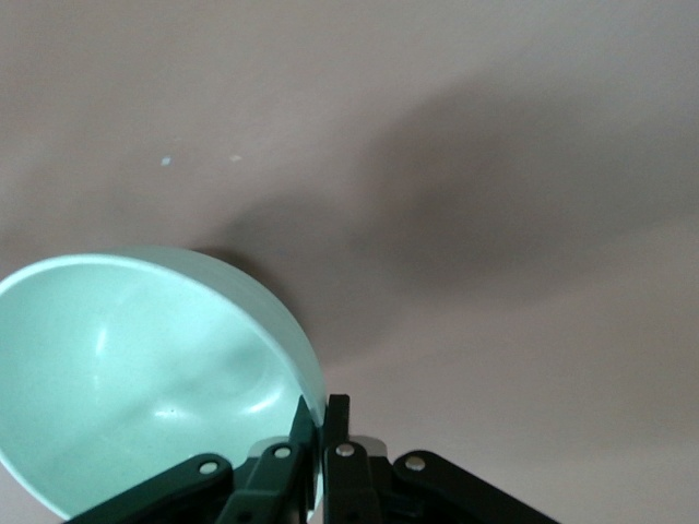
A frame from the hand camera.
Give the pixel coordinates of a green bowl. -> column 143, row 371
Estimate how far from the lens the surface at column 407, row 445 is. Give it in cm. Answer in a sentence. -> The surface at column 407, row 445 is at a depth of 33.7 centimeters.
